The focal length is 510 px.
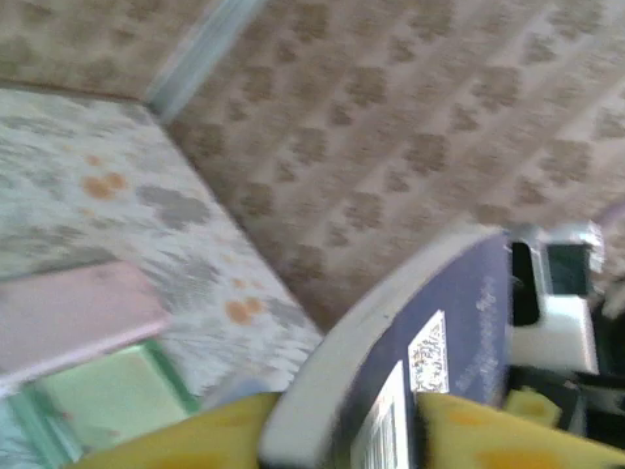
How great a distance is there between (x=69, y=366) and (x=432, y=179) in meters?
0.54

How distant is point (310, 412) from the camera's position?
0.07 meters

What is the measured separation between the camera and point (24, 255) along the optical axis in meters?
0.52

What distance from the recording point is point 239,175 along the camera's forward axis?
90.4cm

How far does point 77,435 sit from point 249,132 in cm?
58.5

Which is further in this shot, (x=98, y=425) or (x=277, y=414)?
(x=98, y=425)

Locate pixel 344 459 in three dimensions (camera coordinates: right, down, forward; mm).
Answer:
(5, 33, 75)

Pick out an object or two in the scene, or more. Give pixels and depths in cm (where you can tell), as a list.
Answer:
- book (459, 333)
- pink pencil case (41, 327): 44.1 cm

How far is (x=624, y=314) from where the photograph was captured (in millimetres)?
260

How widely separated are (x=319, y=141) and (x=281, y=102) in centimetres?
9.5

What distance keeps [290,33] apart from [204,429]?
0.83 meters

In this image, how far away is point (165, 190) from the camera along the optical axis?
0.76 metres

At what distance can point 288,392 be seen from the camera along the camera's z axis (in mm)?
80

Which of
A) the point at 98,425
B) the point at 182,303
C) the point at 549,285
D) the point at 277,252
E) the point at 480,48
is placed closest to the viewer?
the point at 549,285

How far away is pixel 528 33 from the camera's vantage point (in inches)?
26.74

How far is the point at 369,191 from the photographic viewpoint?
80.6 cm

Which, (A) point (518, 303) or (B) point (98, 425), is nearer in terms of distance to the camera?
(A) point (518, 303)

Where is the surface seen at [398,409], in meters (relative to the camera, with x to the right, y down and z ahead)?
(0.017, 0.034, 0.098)
